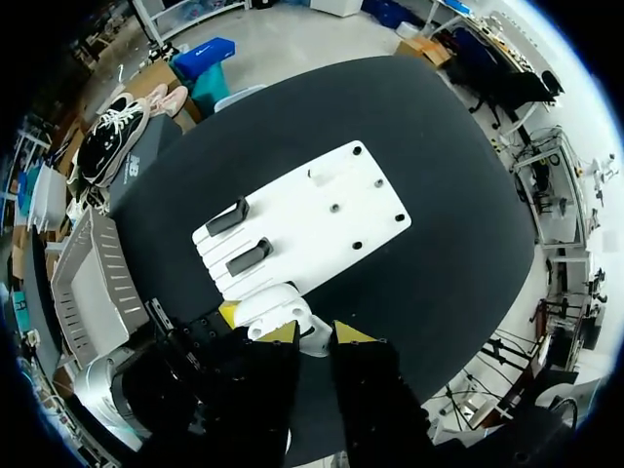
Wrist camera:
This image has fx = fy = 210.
Give me the range from the camera to point (259, 121). Roughly is fine.
=> about 291 mm
Distance of point (236, 164) from the lens? Roughly is fine.
=> about 285 mm
camera to point (221, 270) distance pls
Roughly is fine.
=> about 269 mm
Determine whether point (263, 149) is located at a distance greater than 520 mm from the camera. Write 1 for yes and 0 for no.
=> 0
Does point (489, 295) appear closer to the camera than point (248, 237) in this picture? Write 1 for yes and 0 for no.
=> 0
Guess how far point (439, 313) is from the lens. Roughly is fine.
=> about 306 mm
